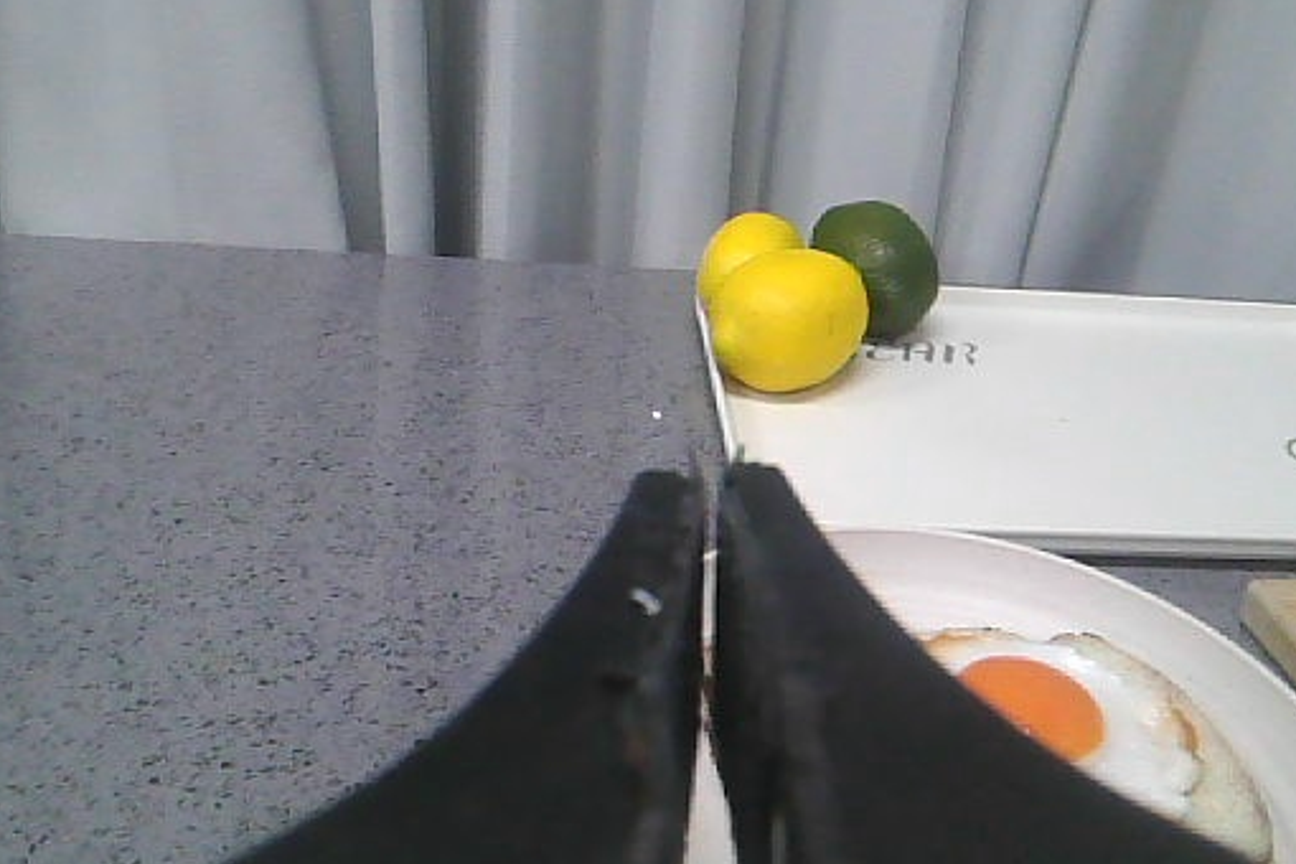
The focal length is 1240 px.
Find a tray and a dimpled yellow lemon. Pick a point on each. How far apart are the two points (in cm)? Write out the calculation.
Tray: at (1068, 423), depth: about 56.5 cm
Dimpled yellow lemon: at (791, 308), depth: about 54.7 cm
Difference in the image plane: about 13.7 cm
Depth difference = 56.5 - 54.7 = 1.8 cm
Distance = sqrt(difference in the image plane^2 + depth difference^2) = sqrt(13.7^2 + 1.8^2) = 13.8 cm
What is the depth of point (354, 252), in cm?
72.6
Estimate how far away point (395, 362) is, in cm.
58.5
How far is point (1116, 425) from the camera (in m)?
0.569
